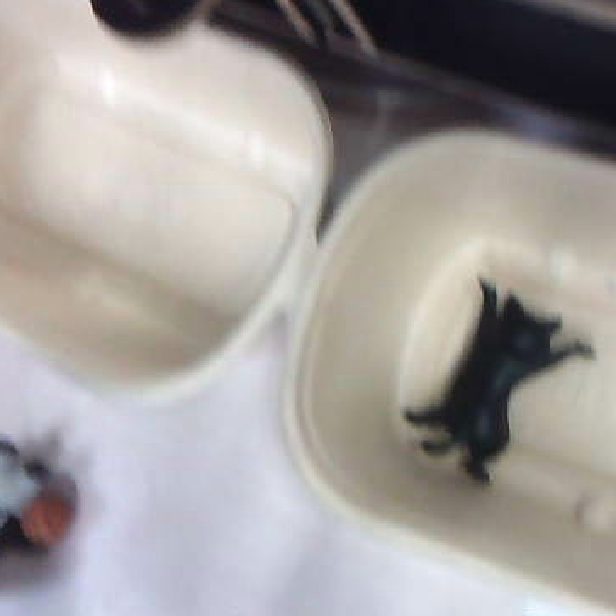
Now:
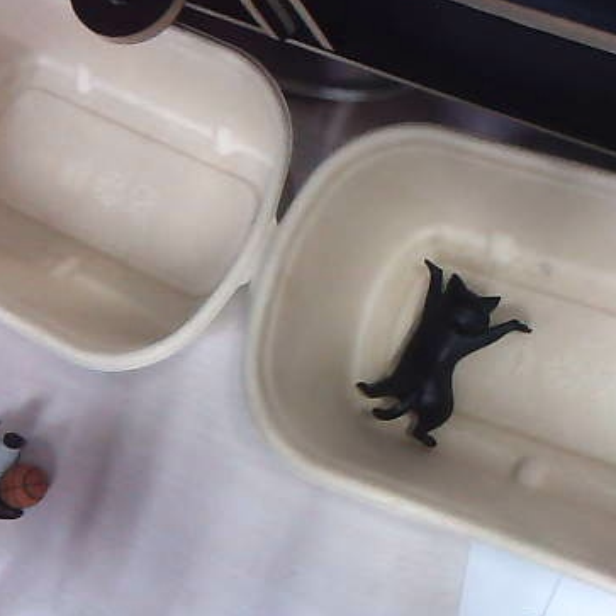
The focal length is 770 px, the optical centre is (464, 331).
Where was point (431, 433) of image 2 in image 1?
[485, 468]
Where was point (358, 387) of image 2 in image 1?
[405, 418]
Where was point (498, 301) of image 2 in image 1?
[558, 322]
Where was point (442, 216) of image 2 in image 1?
[495, 229]
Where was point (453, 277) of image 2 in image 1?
[509, 296]
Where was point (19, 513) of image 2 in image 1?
[43, 550]
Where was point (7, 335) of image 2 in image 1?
[30, 358]
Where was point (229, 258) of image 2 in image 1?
[264, 277]
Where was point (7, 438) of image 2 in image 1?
[29, 469]
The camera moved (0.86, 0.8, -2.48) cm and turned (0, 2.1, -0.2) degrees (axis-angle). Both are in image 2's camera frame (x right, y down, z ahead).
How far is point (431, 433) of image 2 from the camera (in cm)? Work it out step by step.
In image 1: (485, 468)
Lens distortion: small
With the camera's turn undone = (485, 468) rotated by (0, -2.1, 0.2) degrees = (456, 468)
Shift in y = 468 - 433 = 35 px
Pixels from centre = 468 - 331 = 137 px
Depth = (focal length × move down - pixels from centre × move ahead) / shift = (770 × 0.8 - 137 × (-2.48)) / 35 = (616 - (-339.76)) / 35 = 955.76 / 35 = 27.3 cm
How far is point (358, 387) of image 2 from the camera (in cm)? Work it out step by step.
In image 1: (405, 418)
Lens distortion: small
With the camera's turn undone = (405, 418) rotated by (0, -2.1, 0.2) degrees = (376, 418)
Shift in y = 418 - 387 = 31 px
Pixels from centre = 418 - 331 = 87 px
Depth = (focal length × move down - pixels from centre × move ahead) / shift = (770 × 0.8 - 87 × (-2.48)) / 31 = (616 - (-215.76)) / 31 = 831.76 / 31 = 26.8 cm
